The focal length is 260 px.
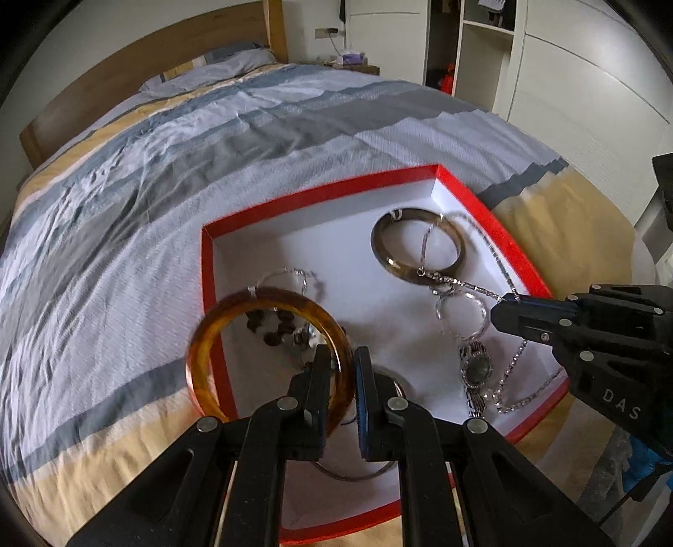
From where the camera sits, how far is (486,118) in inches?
14.56

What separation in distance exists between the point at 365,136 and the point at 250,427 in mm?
346

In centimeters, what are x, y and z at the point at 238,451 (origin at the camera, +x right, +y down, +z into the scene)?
(-3.0, 5.3, 6.0)

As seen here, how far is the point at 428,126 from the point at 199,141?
0.386 metres

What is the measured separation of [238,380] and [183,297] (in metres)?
0.091

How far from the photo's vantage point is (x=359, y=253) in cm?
19.7

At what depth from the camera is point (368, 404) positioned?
0.078 meters

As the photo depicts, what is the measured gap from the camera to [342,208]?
0.688 ft

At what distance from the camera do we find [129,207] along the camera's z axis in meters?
0.276

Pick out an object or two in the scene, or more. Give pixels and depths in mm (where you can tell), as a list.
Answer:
- red box (496,235): 168 mm
- wooden headboard (126,63)
- nightstand (355,68): 1285 mm
- striped duvet (168,177): 307 mm
- amber bangle (235,311)
- watch (475,370): 136 mm

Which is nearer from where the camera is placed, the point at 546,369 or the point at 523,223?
the point at 546,369

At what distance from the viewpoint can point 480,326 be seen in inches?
6.27

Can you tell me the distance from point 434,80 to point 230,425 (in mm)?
1729

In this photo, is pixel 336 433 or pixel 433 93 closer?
pixel 336 433

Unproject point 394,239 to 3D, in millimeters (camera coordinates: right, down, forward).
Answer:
(46, -27, 202)

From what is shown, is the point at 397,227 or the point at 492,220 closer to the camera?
the point at 492,220

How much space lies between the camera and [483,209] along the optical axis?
0.174 metres

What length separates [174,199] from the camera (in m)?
0.265
